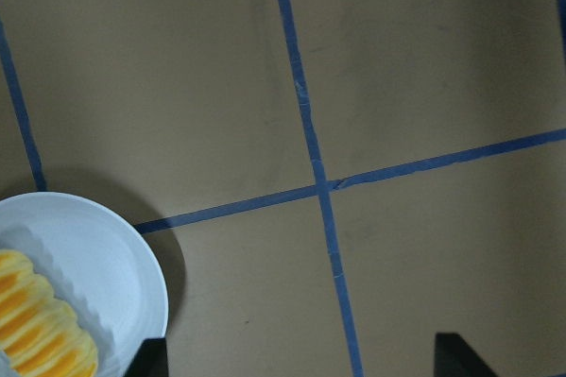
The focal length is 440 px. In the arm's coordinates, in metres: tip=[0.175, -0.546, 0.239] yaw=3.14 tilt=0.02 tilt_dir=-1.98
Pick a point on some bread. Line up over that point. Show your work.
Bread: at (33, 326)
Spot straight below the gripper: (277, 230)
Error right in the picture ≈ -0.207 m
Error up in the picture ≈ -0.070 m
Picture right, in the arm's axes = (cos(yaw), sin(yaw)) = (cos(3.14), sin(3.14)) = (-1.000, 0.002)
Picture up, in the arm's axes = (-sin(yaw), cos(yaw)) = (-0.002, -1.000)
Move = error right * picture right + error up * picture up = -0.207 * (-1.000, 0.002) + (-0.070) * (-0.002, -1.000) = (0.207, 0.070) m
New position = tip + move = (0.175, -0.546) + (0.207, 0.070) = (0.382, -0.476) m
Length of the move = sqrt(0.207^2 + 0.070^2) = 0.219 m
Lined up to begin with (within 0.02 m)? 0.219 >= 0.02, so no
